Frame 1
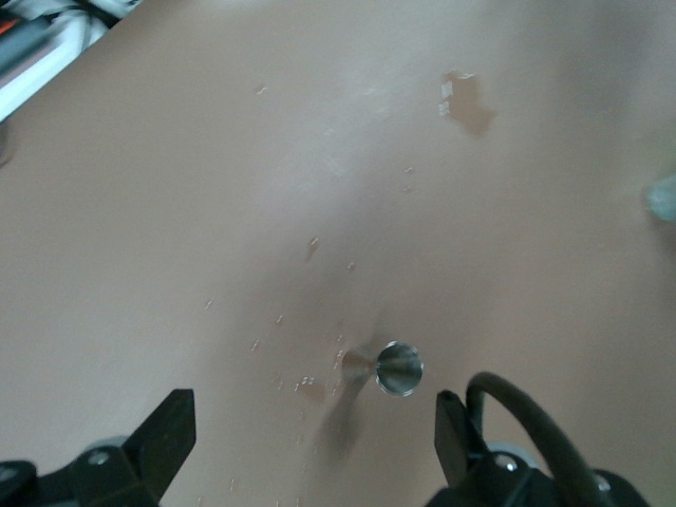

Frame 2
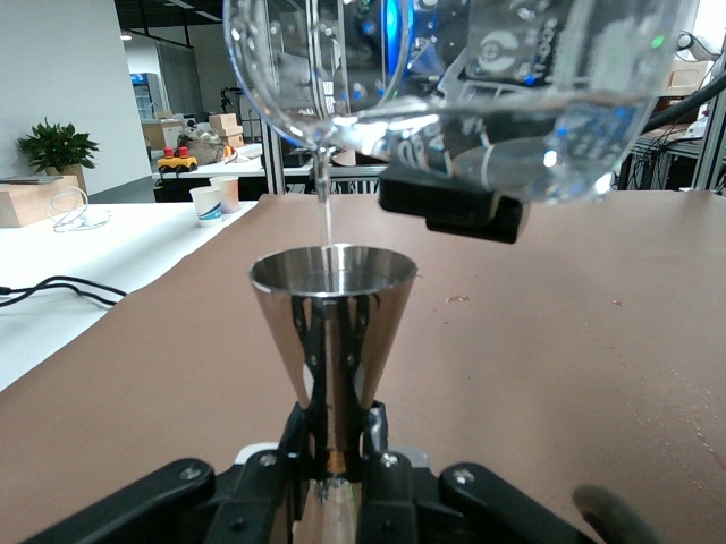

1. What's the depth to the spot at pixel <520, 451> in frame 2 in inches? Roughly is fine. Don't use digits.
thirteen inches
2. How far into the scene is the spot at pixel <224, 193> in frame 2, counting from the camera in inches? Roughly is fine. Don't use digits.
forty-three inches
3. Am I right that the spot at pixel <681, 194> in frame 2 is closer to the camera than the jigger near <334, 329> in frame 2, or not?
nope
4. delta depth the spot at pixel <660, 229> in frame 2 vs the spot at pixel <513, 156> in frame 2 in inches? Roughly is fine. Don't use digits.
twenty-eight inches
